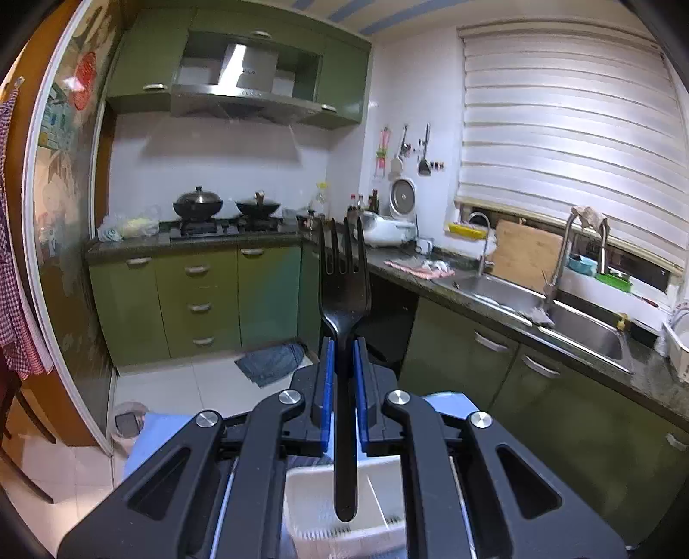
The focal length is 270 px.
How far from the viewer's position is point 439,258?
4.264ft

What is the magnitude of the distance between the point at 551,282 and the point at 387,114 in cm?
151.5

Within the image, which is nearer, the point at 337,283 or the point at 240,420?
the point at 240,420

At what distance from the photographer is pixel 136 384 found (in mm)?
1121

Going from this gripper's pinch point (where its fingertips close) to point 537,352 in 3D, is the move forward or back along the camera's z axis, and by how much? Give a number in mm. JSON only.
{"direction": "forward", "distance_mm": 436}

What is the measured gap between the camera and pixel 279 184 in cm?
190.6

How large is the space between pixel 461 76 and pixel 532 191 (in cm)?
81.9

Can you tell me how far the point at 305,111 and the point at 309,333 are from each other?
4.686ft

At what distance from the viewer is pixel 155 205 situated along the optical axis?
4.336ft

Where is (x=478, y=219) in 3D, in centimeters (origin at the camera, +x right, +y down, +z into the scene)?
(75.7, -34.4, 131.4)

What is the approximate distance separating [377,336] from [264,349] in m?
0.928

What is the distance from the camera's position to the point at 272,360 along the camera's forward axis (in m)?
1.623

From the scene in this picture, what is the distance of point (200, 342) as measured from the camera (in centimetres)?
139.8

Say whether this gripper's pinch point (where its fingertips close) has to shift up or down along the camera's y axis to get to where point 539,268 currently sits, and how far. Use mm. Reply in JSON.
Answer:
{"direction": "up", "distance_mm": 93}

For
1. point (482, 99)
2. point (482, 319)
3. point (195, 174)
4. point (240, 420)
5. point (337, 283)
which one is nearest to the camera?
point (240, 420)

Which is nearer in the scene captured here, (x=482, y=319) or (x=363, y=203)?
(x=482, y=319)

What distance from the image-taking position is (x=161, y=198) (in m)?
1.415

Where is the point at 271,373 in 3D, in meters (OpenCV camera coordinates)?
(-0.432, 0.563, 1.510)

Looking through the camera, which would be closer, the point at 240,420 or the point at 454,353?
the point at 240,420

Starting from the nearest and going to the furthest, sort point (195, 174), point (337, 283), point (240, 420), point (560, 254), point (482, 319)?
point (240, 420)
point (337, 283)
point (482, 319)
point (560, 254)
point (195, 174)

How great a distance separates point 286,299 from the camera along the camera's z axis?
5.409ft

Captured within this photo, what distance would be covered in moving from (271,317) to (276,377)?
38.0 centimetres

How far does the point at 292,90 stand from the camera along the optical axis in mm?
1665

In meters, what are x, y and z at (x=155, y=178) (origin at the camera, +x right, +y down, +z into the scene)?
(-1.242, -0.689, 1.344)

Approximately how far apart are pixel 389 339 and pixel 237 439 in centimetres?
105.0

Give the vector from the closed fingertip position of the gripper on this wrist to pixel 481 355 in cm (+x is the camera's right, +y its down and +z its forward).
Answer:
(43.2, 19.5, 59.1)

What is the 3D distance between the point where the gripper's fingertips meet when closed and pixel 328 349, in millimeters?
22
